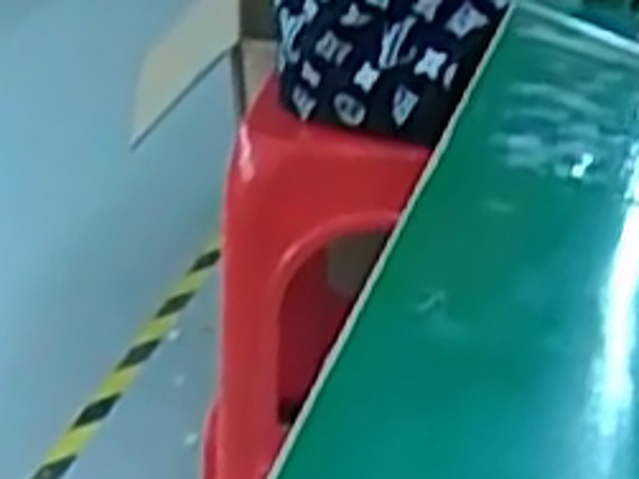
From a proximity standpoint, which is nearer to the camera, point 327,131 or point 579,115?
point 579,115

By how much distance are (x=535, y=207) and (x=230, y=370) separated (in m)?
1.10

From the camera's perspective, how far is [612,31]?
911 mm

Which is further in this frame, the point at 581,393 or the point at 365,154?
the point at 365,154

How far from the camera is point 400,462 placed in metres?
0.50

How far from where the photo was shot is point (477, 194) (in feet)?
2.21

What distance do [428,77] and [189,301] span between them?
3.330 ft

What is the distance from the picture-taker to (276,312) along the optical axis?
1.67m

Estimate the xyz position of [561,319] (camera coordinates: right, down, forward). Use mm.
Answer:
(89, 30, 577)

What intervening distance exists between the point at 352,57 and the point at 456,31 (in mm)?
105

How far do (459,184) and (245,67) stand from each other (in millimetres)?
1378

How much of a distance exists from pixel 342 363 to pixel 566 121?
264 millimetres

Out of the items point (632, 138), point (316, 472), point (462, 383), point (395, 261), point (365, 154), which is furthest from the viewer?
point (365, 154)

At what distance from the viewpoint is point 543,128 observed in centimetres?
76.3

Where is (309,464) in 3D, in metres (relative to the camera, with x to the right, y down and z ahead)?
(-0.003, 0.071, 0.494)

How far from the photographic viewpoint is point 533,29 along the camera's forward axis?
913mm

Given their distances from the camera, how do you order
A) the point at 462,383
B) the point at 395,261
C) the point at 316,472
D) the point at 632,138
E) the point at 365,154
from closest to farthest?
the point at 316,472, the point at 462,383, the point at 395,261, the point at 632,138, the point at 365,154

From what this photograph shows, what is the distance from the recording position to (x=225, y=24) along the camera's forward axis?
212.7 cm

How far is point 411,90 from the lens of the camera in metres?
1.46

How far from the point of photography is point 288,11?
5.050 feet

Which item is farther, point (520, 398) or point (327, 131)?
point (327, 131)

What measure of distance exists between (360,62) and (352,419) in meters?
0.99

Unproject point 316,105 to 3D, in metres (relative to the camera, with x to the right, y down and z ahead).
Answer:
(-0.002, -0.131, 1.553)
